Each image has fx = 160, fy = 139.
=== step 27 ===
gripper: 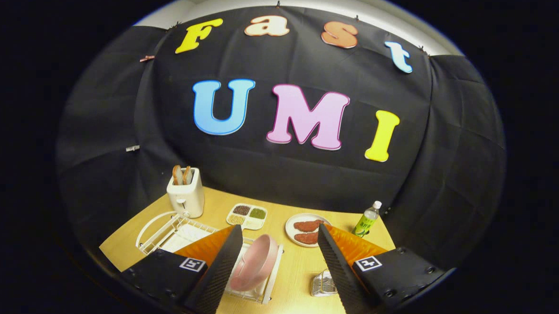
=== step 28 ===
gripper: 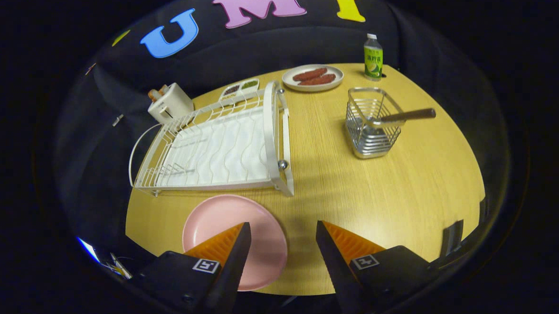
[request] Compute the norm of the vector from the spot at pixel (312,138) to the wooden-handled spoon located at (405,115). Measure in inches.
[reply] 7.4
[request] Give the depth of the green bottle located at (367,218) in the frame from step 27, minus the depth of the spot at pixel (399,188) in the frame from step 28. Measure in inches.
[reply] 10.5
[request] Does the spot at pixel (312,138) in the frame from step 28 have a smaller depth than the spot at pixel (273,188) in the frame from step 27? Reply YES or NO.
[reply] YES
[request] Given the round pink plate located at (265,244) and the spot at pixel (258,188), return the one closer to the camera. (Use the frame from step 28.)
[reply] round pink plate located at (265,244)
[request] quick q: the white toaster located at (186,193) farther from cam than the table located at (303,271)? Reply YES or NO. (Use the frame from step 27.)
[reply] YES
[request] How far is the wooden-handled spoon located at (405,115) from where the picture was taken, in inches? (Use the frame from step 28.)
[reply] 5.8
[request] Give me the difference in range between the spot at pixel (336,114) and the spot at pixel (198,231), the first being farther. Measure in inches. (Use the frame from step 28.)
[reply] 3.9
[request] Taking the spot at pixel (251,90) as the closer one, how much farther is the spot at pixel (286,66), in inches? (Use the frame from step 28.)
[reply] 4.9
